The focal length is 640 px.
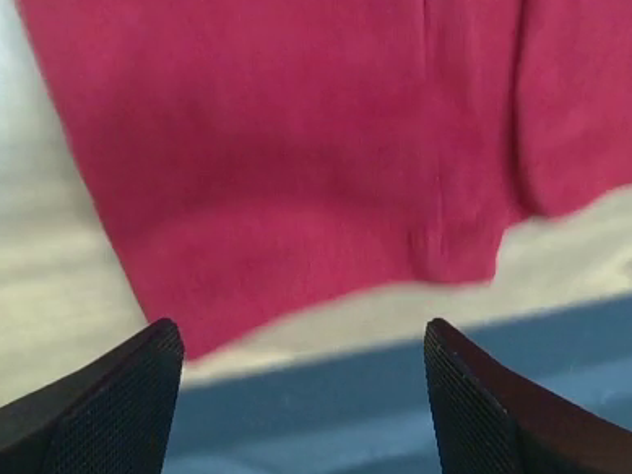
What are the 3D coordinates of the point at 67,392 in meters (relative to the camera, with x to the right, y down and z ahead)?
(-0.039, 0.024, 0.099)

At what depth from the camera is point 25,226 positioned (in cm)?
18.3

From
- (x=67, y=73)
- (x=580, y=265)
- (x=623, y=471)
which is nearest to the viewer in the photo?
(x=623, y=471)

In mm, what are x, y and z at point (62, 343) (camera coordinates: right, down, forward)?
(-83, 35, 207)

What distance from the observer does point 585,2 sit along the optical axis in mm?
193

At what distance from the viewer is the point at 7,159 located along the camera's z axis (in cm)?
17.2

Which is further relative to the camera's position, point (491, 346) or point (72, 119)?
point (491, 346)

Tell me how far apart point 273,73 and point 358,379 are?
0.425 feet

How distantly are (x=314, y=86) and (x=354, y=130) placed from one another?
0.062 ft

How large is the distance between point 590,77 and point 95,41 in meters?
0.153

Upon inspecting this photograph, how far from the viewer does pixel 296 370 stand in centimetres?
24.1

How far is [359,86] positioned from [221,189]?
0.167 ft

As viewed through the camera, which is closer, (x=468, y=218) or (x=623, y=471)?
(x=623, y=471)

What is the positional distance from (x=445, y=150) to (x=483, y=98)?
20 mm

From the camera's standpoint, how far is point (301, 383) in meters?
0.246

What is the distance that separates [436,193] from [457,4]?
0.203ft

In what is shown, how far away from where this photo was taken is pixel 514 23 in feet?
0.625

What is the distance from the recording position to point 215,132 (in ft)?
0.602

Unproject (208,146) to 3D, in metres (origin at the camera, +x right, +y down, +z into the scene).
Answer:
(-0.031, -0.026, 0.185)

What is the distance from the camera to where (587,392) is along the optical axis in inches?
11.72

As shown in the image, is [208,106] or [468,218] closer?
[208,106]

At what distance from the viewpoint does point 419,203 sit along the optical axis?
215 mm

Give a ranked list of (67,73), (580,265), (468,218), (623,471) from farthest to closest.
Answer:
(580,265), (468,218), (67,73), (623,471)
